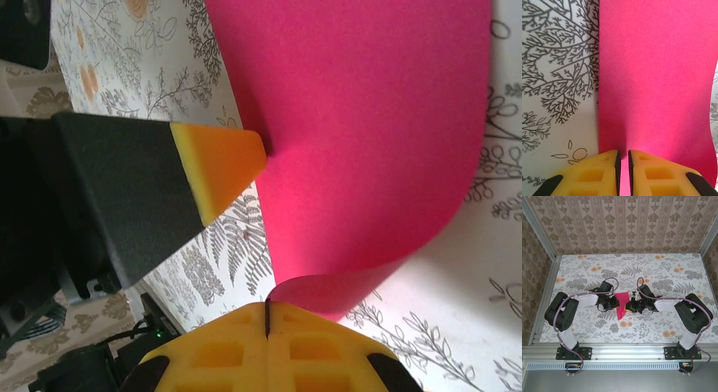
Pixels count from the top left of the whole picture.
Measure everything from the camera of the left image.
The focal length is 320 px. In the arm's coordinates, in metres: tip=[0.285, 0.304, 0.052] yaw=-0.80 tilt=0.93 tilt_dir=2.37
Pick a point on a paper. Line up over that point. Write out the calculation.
Paper: pixel (359, 122)
Going straight down, the gripper lands at: (350, 266)
Gap right in the image ≈ -0.003 m
Gap up in the image ≈ 0.050 m
Image right, in the arm's axes = (cos(yaw), sin(yaw)) = (cos(-0.80), sin(-0.80)) = (0.697, -0.717)
Image up, in the arm's axes = (-sin(yaw), cos(yaw)) = (0.717, 0.697)
Move = gap right · image right + gap up · image up = -0.003 · (0.697, -0.717) + 0.050 · (0.717, 0.697) = (0.034, 0.037) m
Target = tip + move = (0.285, 0.304) + (0.034, 0.037) = (0.319, 0.341) m
Distance to move = √(0.034² + 0.037²) = 0.050 m
Lined up already (within 0.02 m)? 0.050 ≥ 0.02, so no
